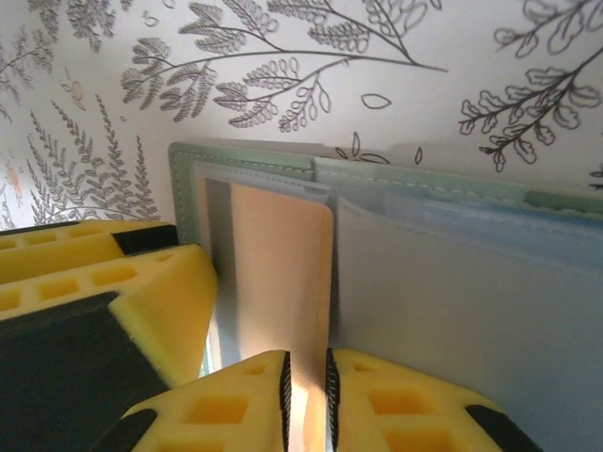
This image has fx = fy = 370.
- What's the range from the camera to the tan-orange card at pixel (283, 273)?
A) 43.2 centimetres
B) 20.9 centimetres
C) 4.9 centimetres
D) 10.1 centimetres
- D) 10.1 centimetres
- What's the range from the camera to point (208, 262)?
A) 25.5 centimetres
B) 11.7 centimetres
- B) 11.7 centimetres
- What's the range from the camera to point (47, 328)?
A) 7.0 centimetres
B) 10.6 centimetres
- A) 7.0 centimetres
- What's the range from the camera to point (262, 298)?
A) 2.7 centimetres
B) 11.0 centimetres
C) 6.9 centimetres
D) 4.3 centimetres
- B) 11.0 centimetres
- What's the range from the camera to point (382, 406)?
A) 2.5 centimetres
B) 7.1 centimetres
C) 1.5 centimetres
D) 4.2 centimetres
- B) 7.1 centimetres
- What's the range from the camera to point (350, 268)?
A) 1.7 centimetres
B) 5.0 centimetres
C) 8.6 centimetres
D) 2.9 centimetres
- C) 8.6 centimetres
